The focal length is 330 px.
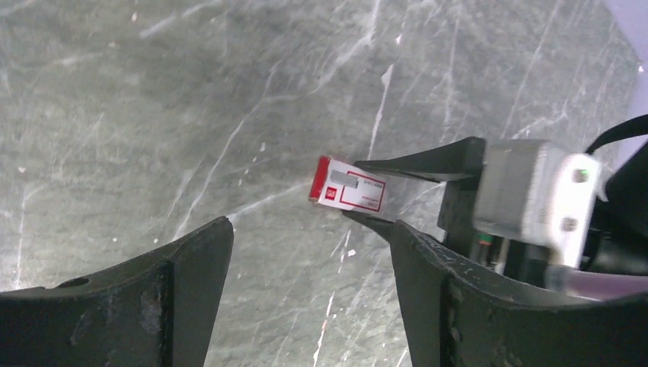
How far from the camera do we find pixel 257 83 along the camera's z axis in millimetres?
238

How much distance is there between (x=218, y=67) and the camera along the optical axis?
0.222 meters

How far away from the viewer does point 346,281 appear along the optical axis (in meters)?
0.306

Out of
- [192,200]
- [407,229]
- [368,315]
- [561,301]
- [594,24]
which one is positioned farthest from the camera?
[594,24]

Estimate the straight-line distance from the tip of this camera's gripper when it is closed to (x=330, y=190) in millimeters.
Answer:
119

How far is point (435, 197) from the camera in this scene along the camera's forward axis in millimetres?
360

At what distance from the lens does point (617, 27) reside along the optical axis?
0.556 metres

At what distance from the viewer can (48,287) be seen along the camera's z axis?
187mm

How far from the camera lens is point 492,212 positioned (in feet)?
0.455

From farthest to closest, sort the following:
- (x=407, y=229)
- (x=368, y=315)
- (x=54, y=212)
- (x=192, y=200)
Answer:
1. (x=368, y=315)
2. (x=192, y=200)
3. (x=54, y=212)
4. (x=407, y=229)

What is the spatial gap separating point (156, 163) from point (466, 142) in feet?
0.624

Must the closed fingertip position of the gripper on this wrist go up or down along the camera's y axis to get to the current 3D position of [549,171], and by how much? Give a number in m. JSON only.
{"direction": "up", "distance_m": 0.023}

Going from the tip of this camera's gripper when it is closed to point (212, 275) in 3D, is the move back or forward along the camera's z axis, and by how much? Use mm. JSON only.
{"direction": "back", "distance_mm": 28}

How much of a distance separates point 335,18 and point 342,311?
0.840 feet

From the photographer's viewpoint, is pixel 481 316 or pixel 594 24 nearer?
pixel 481 316

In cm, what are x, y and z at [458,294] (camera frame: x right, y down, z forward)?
(3.1, 2.5, 7.4)

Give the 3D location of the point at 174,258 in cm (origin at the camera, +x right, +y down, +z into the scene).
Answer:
(-4.2, 2.1, 9.4)

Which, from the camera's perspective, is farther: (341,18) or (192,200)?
(341,18)

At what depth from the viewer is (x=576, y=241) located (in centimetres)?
13.3

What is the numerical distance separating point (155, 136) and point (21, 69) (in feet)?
0.229

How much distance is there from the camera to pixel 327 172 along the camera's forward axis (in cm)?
26.4

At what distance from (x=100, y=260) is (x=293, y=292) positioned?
0.466ft

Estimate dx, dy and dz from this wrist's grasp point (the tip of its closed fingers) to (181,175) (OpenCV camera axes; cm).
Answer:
(-8.8, -2.4, 6.9)

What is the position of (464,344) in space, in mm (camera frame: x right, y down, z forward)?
(31, 34, 71)

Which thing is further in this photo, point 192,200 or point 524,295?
point 192,200

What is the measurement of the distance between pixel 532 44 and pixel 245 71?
39.5 cm

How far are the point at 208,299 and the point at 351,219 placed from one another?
193mm
